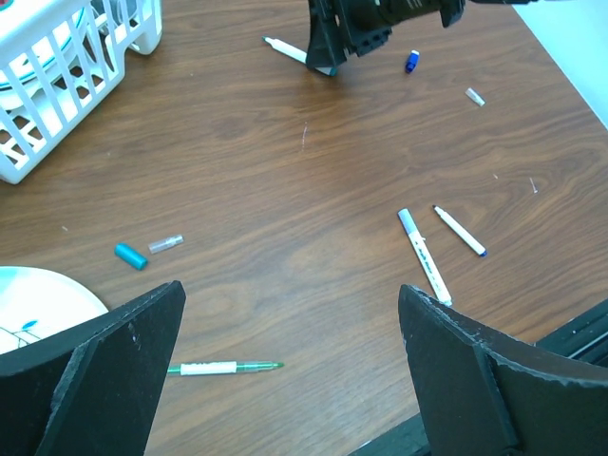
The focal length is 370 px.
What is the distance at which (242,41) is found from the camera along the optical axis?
50.2 centimetres

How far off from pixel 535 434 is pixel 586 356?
1.601 feet

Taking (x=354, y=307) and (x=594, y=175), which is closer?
(x=354, y=307)

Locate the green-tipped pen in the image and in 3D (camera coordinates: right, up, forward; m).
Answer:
(223,367), at (-0.078, -0.123, 0.334)

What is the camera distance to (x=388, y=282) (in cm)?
41.3

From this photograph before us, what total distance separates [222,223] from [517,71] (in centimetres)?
56.2

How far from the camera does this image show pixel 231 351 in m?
0.348

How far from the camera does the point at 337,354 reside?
37.0 centimetres

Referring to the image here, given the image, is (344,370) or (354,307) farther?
(354,307)

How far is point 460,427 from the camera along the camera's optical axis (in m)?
0.090

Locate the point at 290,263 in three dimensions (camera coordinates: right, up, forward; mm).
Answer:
(-21, -35, 395)

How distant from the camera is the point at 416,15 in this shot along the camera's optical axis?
0.360 meters

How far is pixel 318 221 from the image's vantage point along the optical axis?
0.423 meters

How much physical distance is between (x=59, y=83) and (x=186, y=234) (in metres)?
0.218

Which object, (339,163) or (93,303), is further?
(339,163)

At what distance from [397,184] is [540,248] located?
21.0cm

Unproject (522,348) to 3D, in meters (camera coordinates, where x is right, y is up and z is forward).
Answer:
(0.049, -0.027, 0.085)

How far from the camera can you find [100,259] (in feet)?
1.157
